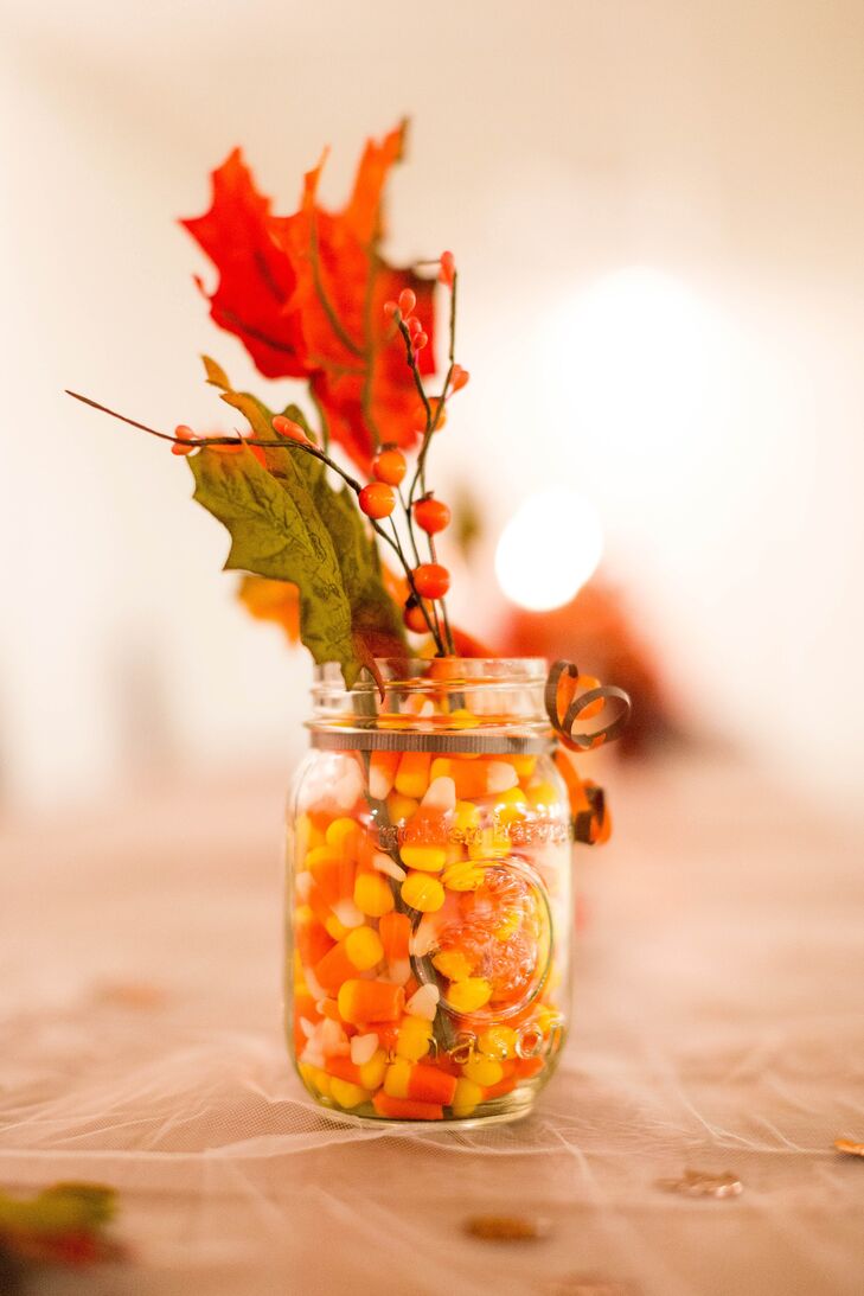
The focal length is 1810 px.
For a 10 cm opening, is the clear glass jar at <430, 892> narrow enough?
(a) No (b) Yes
=> b
how long is the green oak leaf at <301, 540>
(a) 5.0 cm (b) 9.7 cm
=> b
What does the clear glass jar at <430, 892> measure lengthwise?
(a) 26.6 cm (b) 12.5 cm (c) 5.9 cm (d) 2.8 cm
=> b
Give me a length estimate for the scattered confetti at <704, 1185>.
(a) 1.2 cm (b) 2.2 cm (c) 0.7 cm
=> b
